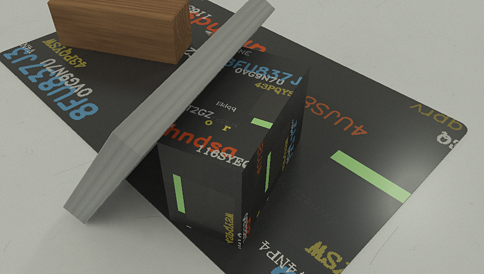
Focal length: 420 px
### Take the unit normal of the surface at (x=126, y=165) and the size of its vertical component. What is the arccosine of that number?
90°.

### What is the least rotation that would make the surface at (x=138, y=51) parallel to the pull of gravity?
0°.

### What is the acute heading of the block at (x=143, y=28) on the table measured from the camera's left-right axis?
15°.

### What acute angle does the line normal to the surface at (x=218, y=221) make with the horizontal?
0°.

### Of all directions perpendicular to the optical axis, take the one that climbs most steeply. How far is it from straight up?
43°.

